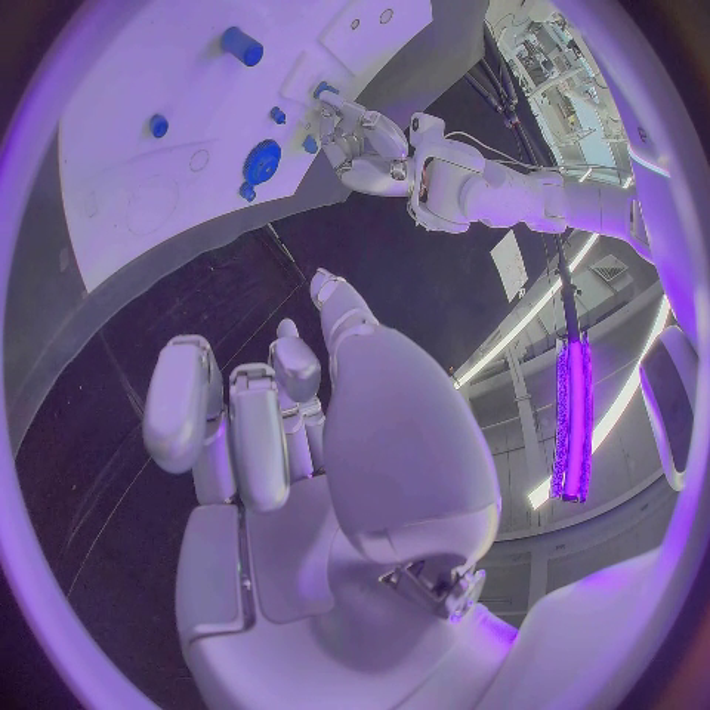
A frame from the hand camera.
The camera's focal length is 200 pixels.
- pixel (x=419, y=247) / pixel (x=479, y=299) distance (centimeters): 47.5
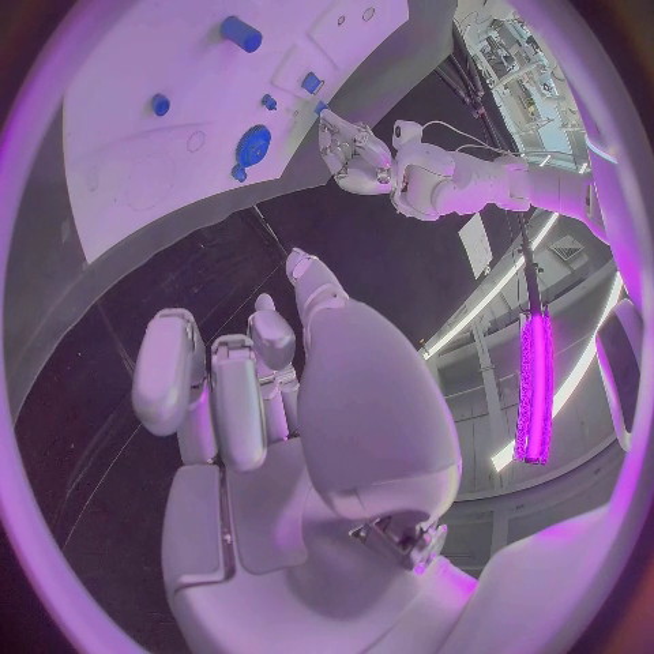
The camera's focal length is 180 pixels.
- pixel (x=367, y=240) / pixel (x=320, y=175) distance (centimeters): 51.3
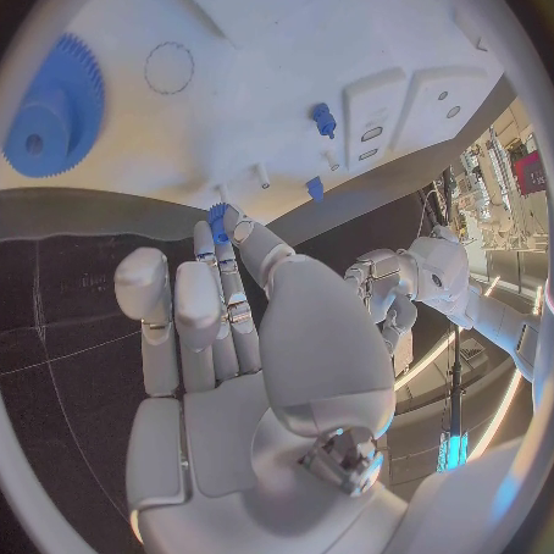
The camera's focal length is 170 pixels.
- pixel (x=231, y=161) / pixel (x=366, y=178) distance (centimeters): 26.5
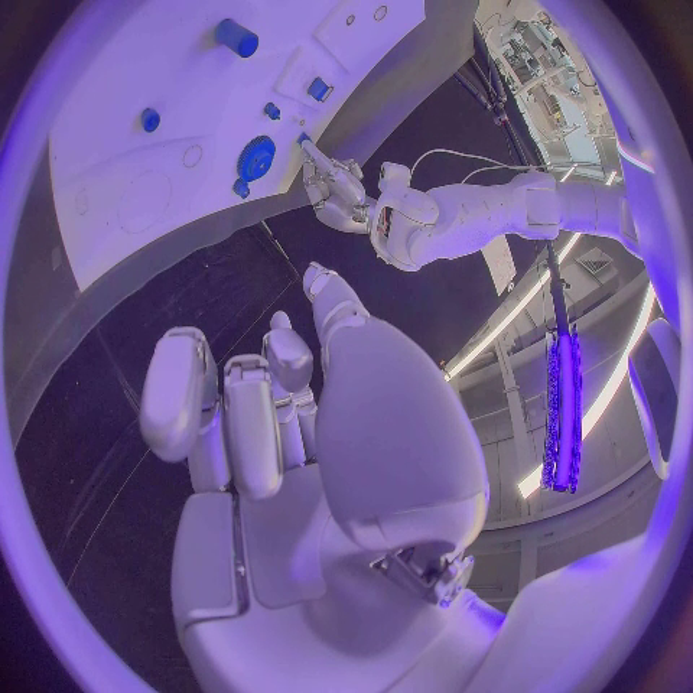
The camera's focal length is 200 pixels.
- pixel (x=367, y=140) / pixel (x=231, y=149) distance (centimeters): 48.2
